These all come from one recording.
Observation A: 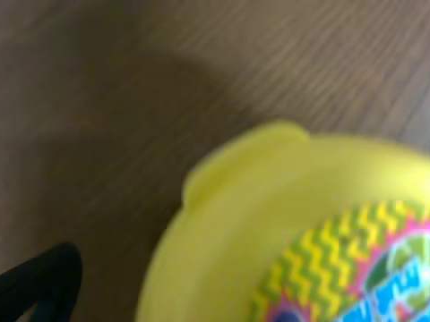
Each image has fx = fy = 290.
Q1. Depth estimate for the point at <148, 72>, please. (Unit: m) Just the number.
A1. 0.13

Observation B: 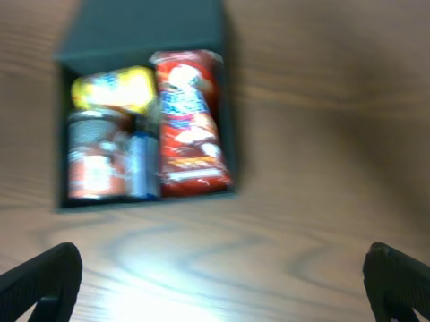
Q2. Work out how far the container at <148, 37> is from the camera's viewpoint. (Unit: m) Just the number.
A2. 0.35

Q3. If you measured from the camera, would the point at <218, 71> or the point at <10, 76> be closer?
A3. point at <218, 71>

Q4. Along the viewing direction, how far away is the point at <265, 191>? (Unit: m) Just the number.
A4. 0.38

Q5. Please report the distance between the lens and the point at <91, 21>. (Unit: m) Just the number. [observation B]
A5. 0.38

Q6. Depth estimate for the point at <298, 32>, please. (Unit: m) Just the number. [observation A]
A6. 0.14

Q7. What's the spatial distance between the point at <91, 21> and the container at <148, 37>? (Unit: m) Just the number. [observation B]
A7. 0.10

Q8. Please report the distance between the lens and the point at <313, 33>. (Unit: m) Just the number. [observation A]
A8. 0.14

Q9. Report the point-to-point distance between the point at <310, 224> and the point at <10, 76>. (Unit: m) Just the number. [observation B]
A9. 0.48

